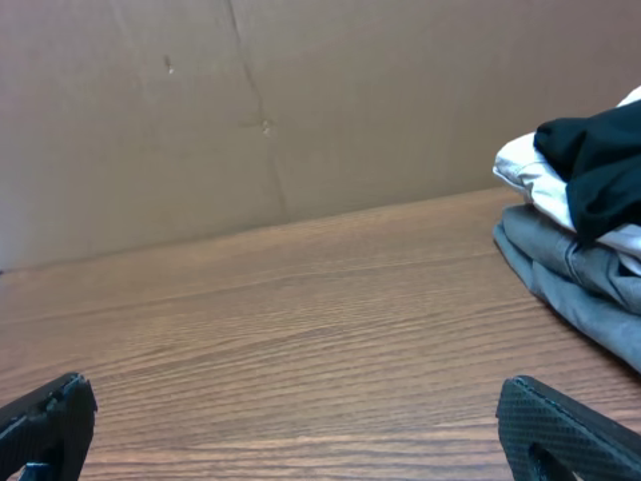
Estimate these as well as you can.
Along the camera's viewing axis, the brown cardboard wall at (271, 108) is 586 millimetres out.
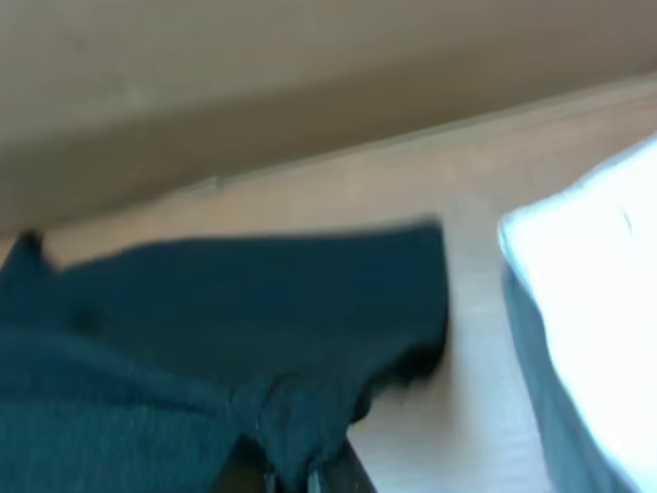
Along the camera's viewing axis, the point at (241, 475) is 71 millimetres out.
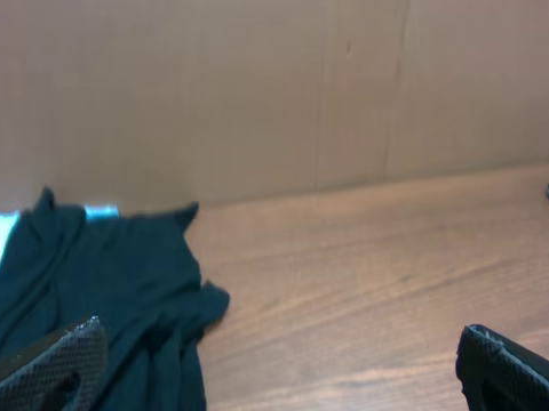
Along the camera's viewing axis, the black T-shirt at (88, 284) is 479 millimetres out.
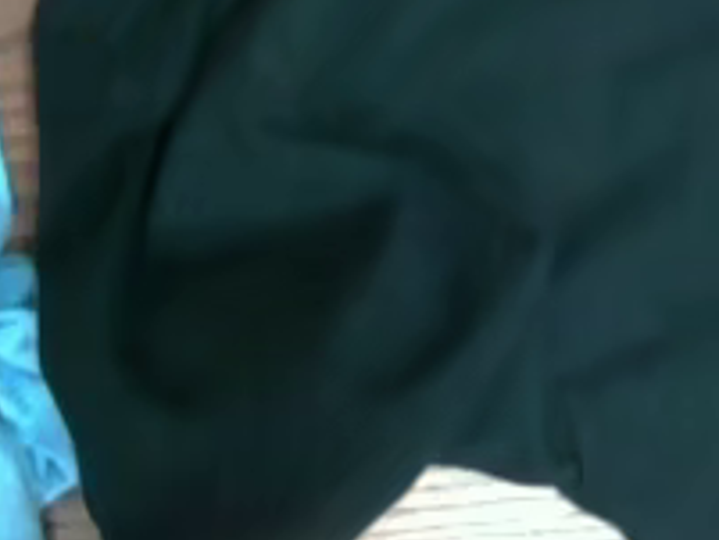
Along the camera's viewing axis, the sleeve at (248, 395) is 296 millimetres out.
